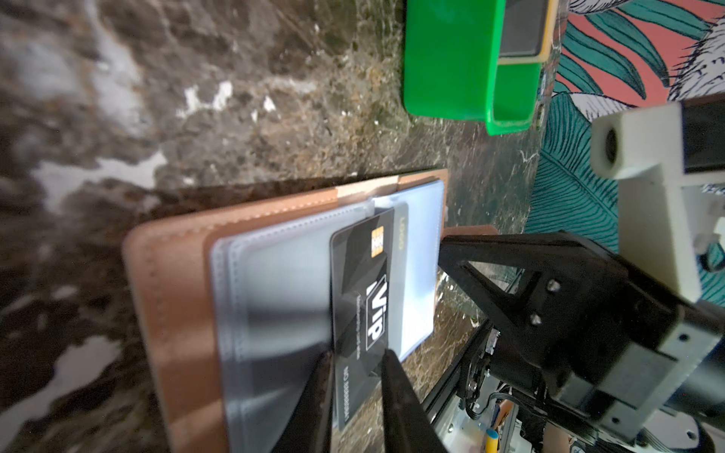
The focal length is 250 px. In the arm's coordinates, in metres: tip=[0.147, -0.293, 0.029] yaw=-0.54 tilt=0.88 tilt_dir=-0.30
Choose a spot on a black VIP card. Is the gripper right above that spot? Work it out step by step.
Black VIP card: at (364, 290)
Going straight down, the gripper lands at: (338, 355)
Error right in the picture ≈ 0.016 m
Error up in the picture ≈ 0.020 m
Picture right, in the arm's axes = (cos(yaw), sin(yaw)) = (cos(-0.54), sin(-0.54)) = (0.858, -0.514)
Picture up, in the arm's axes = (-sin(yaw), cos(yaw)) = (0.514, 0.858)
Move = error right × picture right + error up × picture up = 0.016 × (0.858, -0.514) + 0.020 × (0.514, 0.858) = (0.024, 0.009) m
New position = tip + move = (0.147, -0.293) + (0.024, 0.009) = (0.171, -0.284) m
Distance to move = √(0.024² + 0.009²) = 0.026 m
Lined up (within 0.02 m)? 0.026 ≥ 0.02, so no
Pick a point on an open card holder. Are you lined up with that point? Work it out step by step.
Open card holder: at (176, 293)
Going straight down, the gripper lands at: (338, 355)
Error right in the picture ≈ -0.045 m
Error up in the picture ≈ 0.045 m
Picture right, in the arm's axes = (cos(yaw), sin(yaw)) = (cos(-0.54), sin(-0.54)) = (0.858, -0.514)
Picture up, in the arm's axes = (-sin(yaw), cos(yaw)) = (0.514, 0.858)
Move = error right × picture right + error up × picture up = -0.045 × (0.858, -0.514) + 0.045 × (0.514, 0.858) = (-0.015, 0.062) m
New position = tip + move = (0.147, -0.293) + (-0.015, 0.062) = (0.132, -0.231) m
Distance to move = √((-0.015)² + 0.062²) = 0.064 m
Lined up (within 0.02 m)? 0.064 ≥ 0.02, so no
